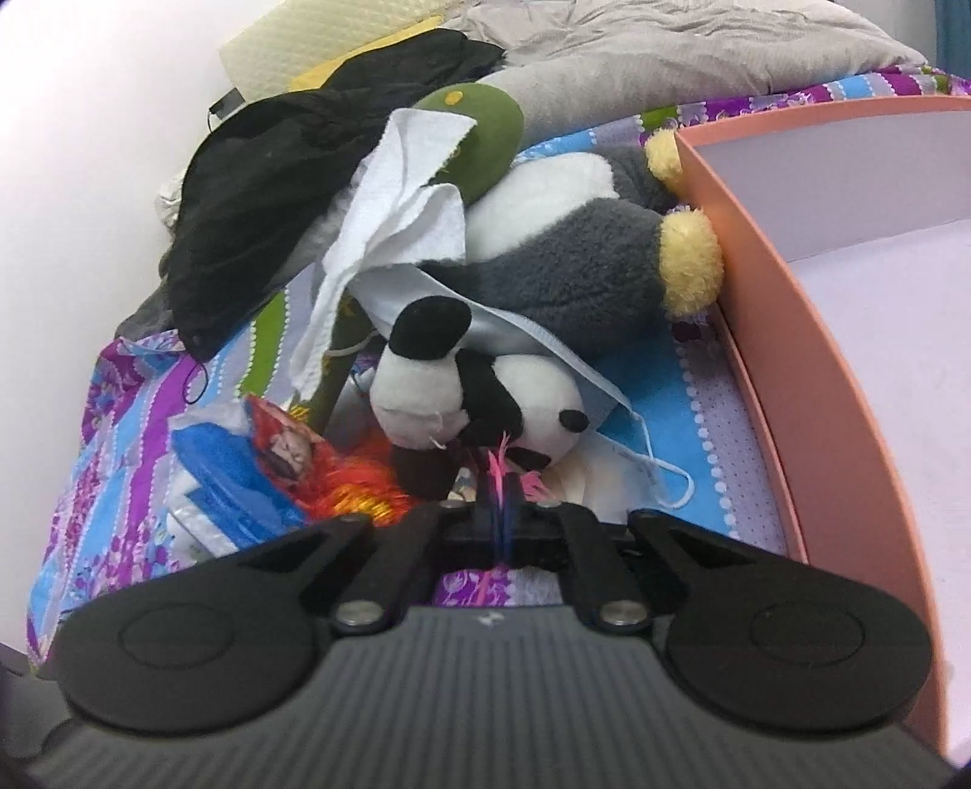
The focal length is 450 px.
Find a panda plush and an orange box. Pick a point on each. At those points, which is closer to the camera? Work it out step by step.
Panda plush: at (436, 392), depth: about 20.5 cm
Orange box: at (837, 209), depth: about 22.7 cm
Depths: 20.5 < 22.7
Closer to the camera: panda plush
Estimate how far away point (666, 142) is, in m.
0.248
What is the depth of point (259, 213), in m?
0.451
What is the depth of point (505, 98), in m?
0.260
